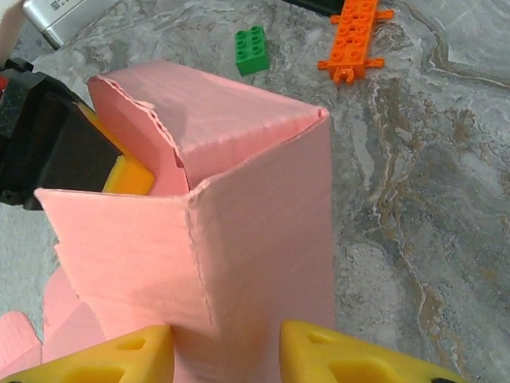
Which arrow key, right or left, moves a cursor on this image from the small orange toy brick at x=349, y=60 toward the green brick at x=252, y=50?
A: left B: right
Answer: A
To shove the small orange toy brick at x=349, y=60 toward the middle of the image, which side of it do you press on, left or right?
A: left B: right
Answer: B
